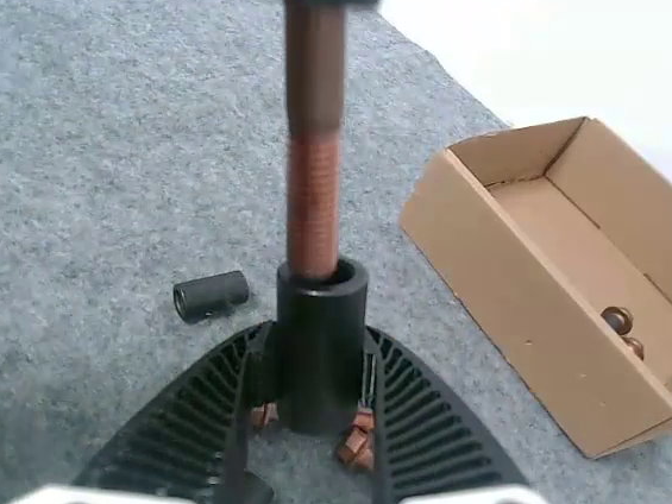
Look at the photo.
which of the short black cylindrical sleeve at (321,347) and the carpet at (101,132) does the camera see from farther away The carpet.
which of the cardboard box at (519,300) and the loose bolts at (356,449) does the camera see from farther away The cardboard box.
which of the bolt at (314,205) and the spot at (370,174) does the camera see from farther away The spot at (370,174).
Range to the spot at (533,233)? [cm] Approximately 41.5 cm.
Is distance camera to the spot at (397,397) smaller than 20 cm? Yes.
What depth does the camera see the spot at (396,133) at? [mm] Approximately 434 mm.
